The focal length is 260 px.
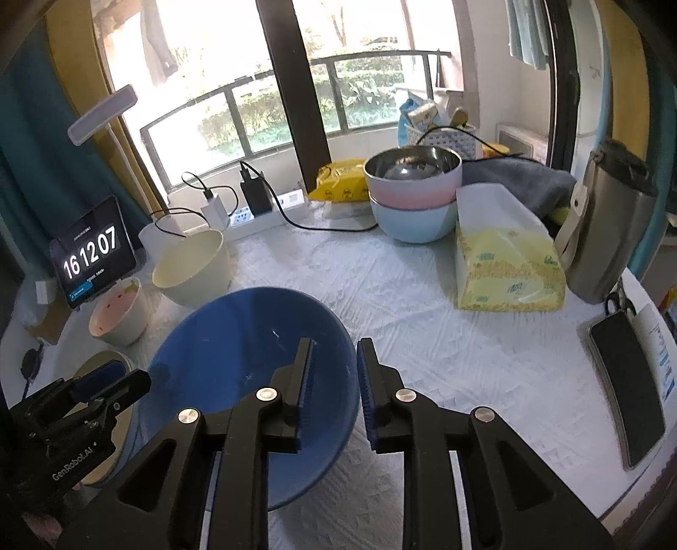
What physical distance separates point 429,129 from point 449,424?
14.81 inches

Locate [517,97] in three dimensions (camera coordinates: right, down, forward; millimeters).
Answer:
(1591, -1563, 1436)

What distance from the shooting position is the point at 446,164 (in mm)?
277

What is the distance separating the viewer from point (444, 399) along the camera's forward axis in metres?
0.181

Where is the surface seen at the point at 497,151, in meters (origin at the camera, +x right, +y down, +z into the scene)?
(0.284, -0.218, 0.352)

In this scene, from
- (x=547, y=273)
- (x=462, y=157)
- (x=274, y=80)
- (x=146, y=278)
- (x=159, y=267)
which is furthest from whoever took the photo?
(x=274, y=80)

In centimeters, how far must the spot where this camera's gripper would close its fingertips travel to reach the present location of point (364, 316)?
13.8

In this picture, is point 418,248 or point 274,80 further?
point 274,80

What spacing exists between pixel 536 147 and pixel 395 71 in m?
1.218

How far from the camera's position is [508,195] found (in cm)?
21.6

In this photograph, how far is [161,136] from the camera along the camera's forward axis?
4.869 ft

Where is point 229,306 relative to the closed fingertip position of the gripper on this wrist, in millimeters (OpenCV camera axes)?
(-91, -12, 78)

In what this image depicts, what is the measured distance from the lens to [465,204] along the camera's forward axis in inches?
9.15

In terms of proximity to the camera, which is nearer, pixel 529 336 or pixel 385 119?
pixel 529 336

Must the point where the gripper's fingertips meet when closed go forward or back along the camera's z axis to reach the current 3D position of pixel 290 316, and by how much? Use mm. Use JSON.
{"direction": "forward", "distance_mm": 69}

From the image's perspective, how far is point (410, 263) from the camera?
30.4cm

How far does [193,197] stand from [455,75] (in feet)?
7.725

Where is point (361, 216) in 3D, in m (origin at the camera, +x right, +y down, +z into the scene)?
(0.043, -0.094, 0.401)

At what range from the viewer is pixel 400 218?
0.278m

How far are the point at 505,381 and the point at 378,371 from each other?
0.530ft

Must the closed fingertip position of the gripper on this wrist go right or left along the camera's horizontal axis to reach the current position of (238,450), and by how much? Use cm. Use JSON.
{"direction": "left", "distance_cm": 2.6}

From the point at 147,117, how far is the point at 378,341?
2259 millimetres

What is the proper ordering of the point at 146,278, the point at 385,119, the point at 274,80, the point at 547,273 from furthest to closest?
the point at 385,119 → the point at 274,80 → the point at 146,278 → the point at 547,273

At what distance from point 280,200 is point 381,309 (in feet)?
0.968

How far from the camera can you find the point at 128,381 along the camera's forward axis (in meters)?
0.123

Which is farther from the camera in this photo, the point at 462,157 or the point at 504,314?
the point at 462,157

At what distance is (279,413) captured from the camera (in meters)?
0.075
